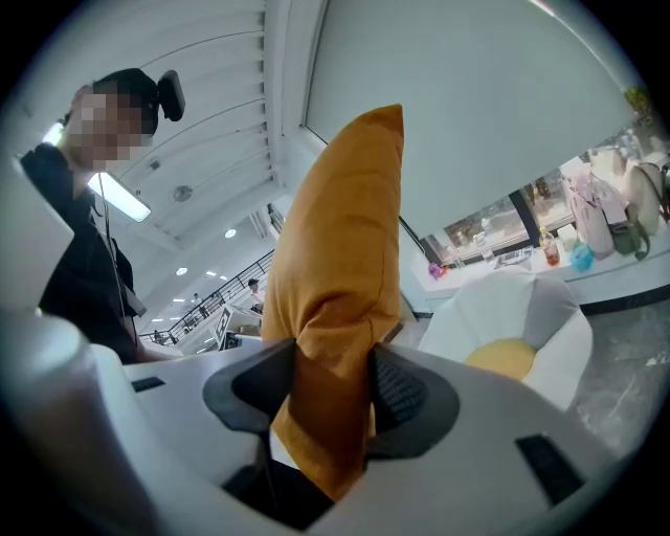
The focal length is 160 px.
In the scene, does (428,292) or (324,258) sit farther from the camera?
(428,292)

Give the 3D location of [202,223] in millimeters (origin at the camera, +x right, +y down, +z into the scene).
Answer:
(-2049, -651, 2016)

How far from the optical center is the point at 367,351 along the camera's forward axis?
3.24 inches

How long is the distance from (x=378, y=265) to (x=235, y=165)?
2463mm

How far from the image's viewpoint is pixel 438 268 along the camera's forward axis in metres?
1.344

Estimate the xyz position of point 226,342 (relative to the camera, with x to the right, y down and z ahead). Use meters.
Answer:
(-0.171, 0.124, 0.209)

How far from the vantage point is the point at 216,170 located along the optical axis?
5.019ft

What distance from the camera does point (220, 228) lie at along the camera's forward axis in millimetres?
2110

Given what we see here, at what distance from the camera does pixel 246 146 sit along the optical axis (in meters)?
1.561

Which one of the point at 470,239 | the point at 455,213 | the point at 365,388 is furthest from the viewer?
the point at 470,239

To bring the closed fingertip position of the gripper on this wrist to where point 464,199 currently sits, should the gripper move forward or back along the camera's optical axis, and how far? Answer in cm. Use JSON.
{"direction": "forward", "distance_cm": 73.8}

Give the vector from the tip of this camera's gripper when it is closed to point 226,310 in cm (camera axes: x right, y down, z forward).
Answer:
(-19.0, 3.1, 14.7)

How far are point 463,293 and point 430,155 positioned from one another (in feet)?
3.026

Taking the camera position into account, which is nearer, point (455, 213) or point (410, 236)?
point (455, 213)

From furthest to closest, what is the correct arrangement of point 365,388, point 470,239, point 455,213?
point 470,239
point 455,213
point 365,388

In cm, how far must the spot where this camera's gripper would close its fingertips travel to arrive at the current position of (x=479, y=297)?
101.2

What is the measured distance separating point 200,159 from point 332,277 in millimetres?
2225

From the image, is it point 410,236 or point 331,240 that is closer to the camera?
point 331,240

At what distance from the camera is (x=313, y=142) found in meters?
1.525

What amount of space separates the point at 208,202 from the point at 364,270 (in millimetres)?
2693

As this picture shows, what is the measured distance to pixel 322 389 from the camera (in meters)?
0.077

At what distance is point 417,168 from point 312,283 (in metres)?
1.321

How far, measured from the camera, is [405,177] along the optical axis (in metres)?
1.120

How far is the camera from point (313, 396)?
0.255 feet

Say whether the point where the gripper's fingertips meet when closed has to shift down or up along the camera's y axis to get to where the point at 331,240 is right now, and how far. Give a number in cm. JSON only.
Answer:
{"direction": "up", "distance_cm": 6.8}

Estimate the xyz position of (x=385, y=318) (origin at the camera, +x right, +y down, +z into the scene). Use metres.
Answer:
(0.032, 0.033, 0.090)

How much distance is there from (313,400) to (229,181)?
8.573 ft
